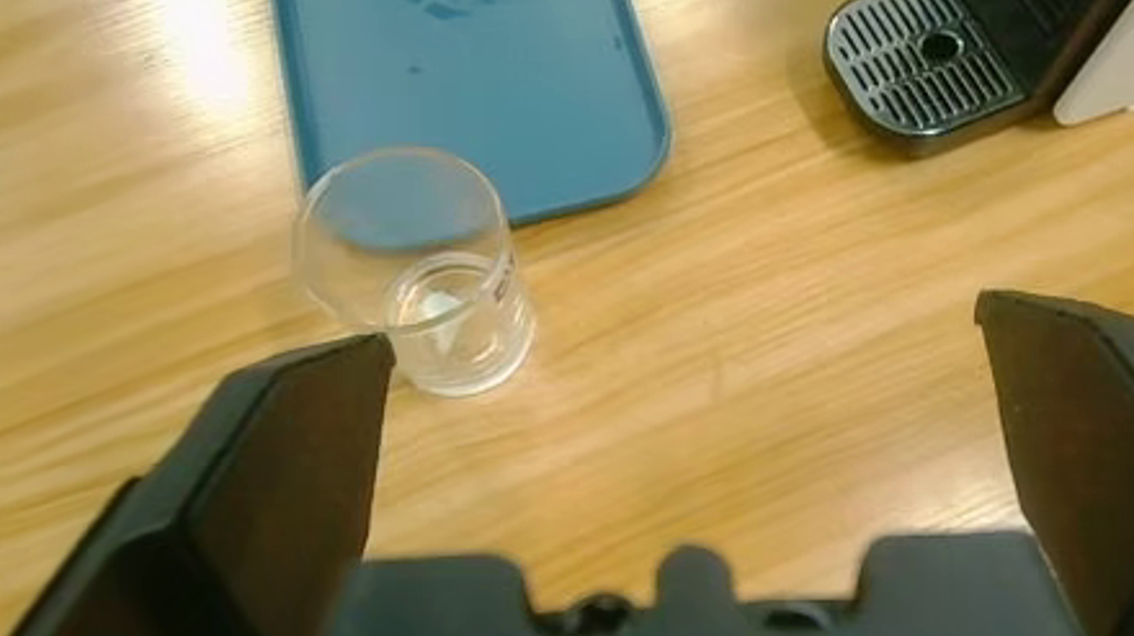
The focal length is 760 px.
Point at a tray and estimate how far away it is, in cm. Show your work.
Pixel: (454, 19)
Endpoints: (284, 65), (629, 1)
Apparent size = sqrt((629 - 284)**2 + (65 - 1)**2) = 351 px
True size ~ 17.2 cm
Distance from the camera = focal length * true size / apparent size = 760 * 17.2 / 351 = 37.2 cm
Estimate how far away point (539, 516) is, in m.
0.316
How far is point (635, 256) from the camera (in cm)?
35.3
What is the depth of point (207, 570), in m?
0.075
